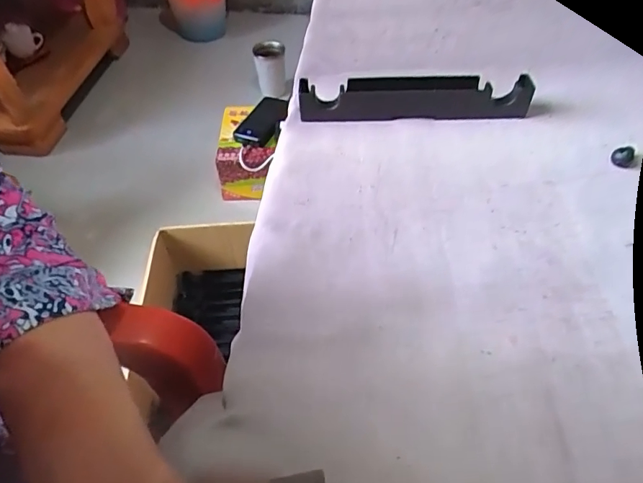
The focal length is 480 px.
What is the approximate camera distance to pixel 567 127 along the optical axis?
1.361 feet

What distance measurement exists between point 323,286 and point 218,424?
102mm

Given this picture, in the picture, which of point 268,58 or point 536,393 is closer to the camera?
point 536,393

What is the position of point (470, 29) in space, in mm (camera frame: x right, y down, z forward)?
(161, -228, 514)

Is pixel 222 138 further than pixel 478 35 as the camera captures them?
Yes

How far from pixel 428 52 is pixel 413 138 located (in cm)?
12.8

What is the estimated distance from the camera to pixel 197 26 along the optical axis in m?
1.723

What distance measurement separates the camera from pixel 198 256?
0.874 meters

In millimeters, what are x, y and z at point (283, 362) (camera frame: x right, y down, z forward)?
(-22, 70, 274)

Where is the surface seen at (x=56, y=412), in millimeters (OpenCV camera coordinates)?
(-121, 78, 217)

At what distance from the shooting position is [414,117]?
42.6 cm

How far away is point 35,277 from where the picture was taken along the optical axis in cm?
25.3

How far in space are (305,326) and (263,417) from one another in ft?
0.190

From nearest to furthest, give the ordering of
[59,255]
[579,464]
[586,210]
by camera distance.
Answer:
[579,464] < [59,255] < [586,210]

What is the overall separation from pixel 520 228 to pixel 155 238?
2.131 ft

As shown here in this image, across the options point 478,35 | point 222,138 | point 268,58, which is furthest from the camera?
point 268,58

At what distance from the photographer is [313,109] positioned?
0.418 m

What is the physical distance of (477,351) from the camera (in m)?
0.275

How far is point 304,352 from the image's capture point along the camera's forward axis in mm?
278

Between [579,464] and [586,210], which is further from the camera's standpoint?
[586,210]

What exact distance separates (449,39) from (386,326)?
37.4cm

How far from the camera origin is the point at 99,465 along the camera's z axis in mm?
204

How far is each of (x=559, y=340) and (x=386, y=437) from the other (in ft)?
0.391
